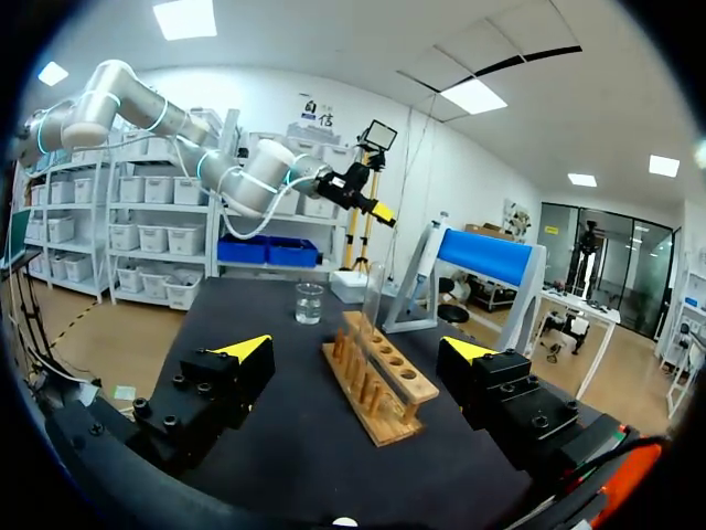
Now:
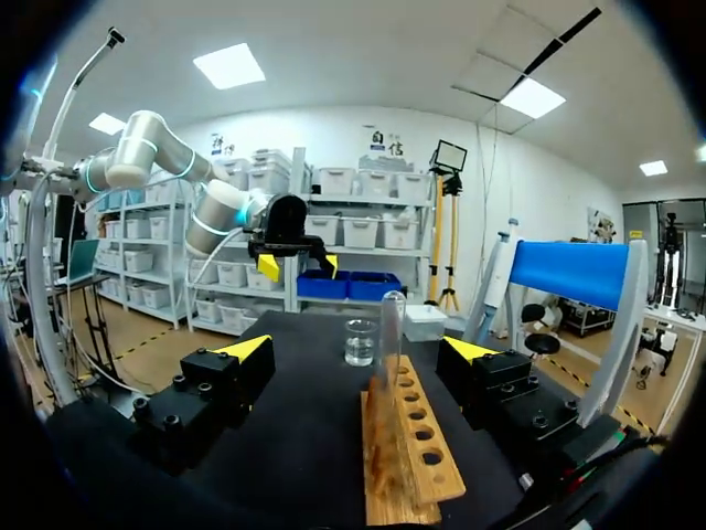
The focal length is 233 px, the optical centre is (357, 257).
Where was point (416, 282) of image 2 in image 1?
[330, 249]
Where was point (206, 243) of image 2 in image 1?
moved
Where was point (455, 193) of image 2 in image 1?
[377, 169]
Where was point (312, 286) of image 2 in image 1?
[232, 251]
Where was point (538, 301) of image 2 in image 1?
[447, 276]
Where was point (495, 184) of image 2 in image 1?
[417, 165]
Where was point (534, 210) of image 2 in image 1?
[451, 193]
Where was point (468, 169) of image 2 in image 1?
[394, 149]
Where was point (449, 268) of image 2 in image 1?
[363, 238]
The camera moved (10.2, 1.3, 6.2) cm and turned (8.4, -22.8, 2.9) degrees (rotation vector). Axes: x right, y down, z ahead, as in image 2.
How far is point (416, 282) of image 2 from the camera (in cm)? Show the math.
In image 1: (330, 249)
Lens distortion: small
Corrected for the turn = (330, 249) rotated by (-8.4, 22.8, -2.9) degrees = (425, 283)
Disparity in x = 425 - 416 = 9 px, too small to triangulate
Depth by eye ≈ 240.9 cm
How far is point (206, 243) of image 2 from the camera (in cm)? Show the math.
In image 1: it moved, so can't triangulate
Depth by eye ≈ 42.9 cm
